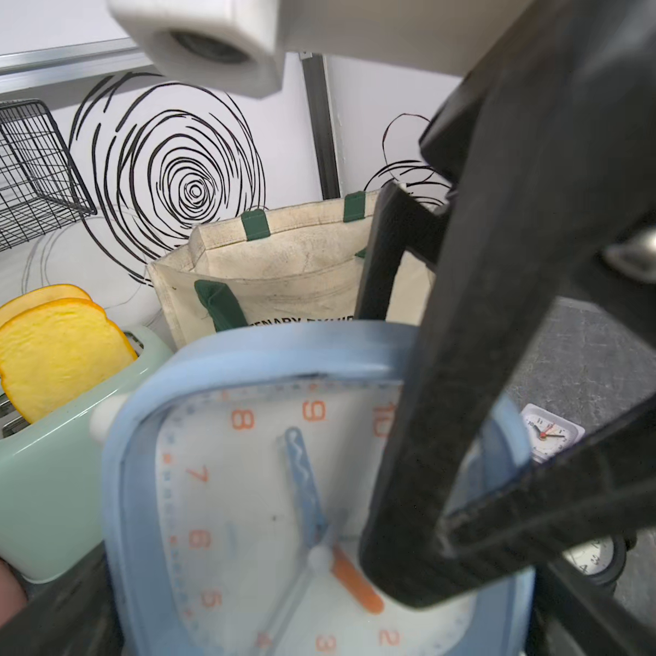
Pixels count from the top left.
Is the blue alarm clock @ (245, 481) left or right of the robot hand?
left
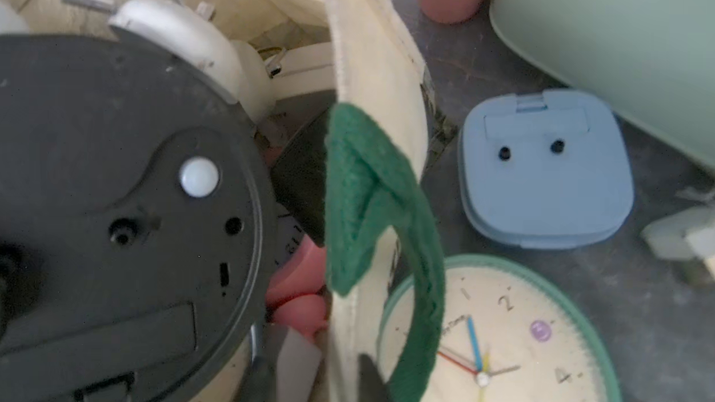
Is the twin-bell alarm clock @ (58, 199) left or right of the robot hand?
left
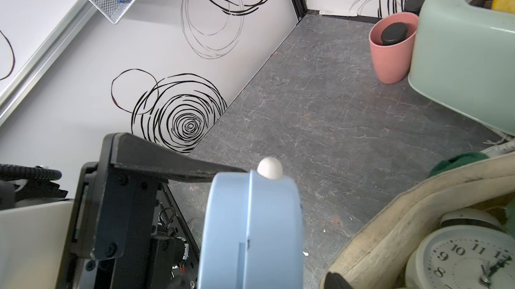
Is the white clock @ (496, 279) left or right of the robot hand?
right
